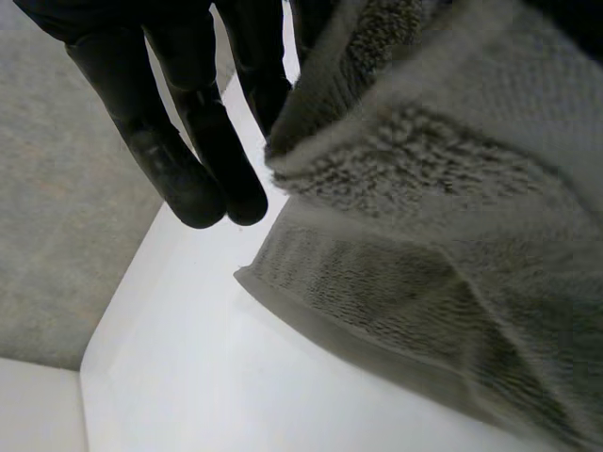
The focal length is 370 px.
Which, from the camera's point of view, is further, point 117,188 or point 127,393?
point 117,188

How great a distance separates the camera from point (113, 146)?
575mm

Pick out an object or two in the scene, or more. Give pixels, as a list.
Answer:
- towel (443, 236)

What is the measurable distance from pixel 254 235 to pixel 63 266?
0.39m

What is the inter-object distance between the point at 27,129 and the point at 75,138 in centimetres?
5.8

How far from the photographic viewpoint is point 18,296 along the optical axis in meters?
0.54

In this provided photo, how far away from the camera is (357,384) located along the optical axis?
197 millimetres

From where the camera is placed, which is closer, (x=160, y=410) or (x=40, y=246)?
(x=160, y=410)

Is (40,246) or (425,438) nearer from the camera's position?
(425,438)

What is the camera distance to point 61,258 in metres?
0.56

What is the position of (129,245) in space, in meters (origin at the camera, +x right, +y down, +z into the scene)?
(-0.288, 0.027, 0.615)

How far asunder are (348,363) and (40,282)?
54.6cm

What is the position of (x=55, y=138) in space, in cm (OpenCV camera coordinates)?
(-35.8, -13.1, 53.0)

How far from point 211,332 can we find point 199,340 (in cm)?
2.1

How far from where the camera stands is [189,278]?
428mm

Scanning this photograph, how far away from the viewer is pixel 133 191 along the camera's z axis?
0.60 m

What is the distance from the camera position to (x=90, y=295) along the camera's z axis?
597 mm

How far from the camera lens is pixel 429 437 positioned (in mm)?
158
